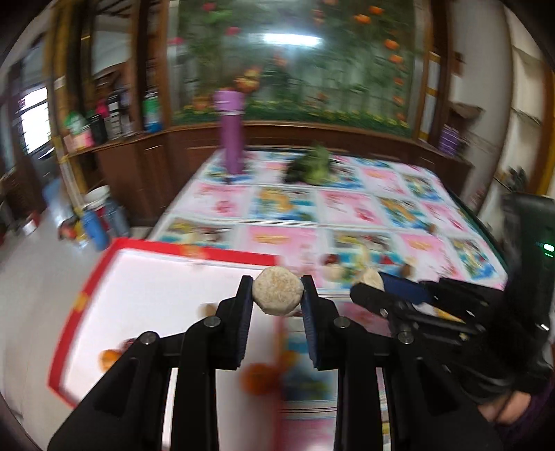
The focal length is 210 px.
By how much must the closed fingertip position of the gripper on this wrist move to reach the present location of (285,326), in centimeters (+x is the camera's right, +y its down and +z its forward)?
(1.2, 8.0, 10.1)

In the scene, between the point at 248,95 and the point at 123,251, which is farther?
the point at 248,95

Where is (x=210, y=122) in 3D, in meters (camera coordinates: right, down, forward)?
(-0.416, -0.681, 1.204)

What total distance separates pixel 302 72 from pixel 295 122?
351 millimetres

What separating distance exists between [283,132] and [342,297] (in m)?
1.180

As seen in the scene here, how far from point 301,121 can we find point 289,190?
97.0cm

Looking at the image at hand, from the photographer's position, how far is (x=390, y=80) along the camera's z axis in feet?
3.461

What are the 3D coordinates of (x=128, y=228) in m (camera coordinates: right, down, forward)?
(-1.147, -0.006, 1.380)

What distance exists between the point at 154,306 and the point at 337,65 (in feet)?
4.950

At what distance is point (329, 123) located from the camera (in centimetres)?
124.3

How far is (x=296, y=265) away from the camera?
309 millimetres

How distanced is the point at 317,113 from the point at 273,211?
3.669ft

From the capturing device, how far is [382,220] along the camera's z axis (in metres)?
0.405

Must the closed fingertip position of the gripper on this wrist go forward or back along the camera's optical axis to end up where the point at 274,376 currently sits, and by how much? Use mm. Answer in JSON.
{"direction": "forward", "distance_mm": 31}

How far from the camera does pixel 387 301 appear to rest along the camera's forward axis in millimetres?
127

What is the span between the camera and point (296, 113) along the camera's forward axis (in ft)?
4.061

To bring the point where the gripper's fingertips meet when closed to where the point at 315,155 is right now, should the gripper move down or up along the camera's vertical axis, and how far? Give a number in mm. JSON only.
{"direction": "up", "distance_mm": 204}

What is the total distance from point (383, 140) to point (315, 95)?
0.546 m

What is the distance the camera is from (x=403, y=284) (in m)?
0.150

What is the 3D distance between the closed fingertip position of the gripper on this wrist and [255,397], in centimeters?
13.3

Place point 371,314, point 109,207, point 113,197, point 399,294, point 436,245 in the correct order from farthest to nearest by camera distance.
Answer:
point 113,197 > point 109,207 > point 436,245 > point 371,314 > point 399,294

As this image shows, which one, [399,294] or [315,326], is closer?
[315,326]

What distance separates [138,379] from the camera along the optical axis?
0.143ft

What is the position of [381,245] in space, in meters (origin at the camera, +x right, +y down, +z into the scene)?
(0.187, 0.030, 0.344)

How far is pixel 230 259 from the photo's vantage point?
289 millimetres

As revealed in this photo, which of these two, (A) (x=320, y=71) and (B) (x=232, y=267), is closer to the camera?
(B) (x=232, y=267)

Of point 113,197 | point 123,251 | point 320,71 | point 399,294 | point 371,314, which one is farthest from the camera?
point 113,197
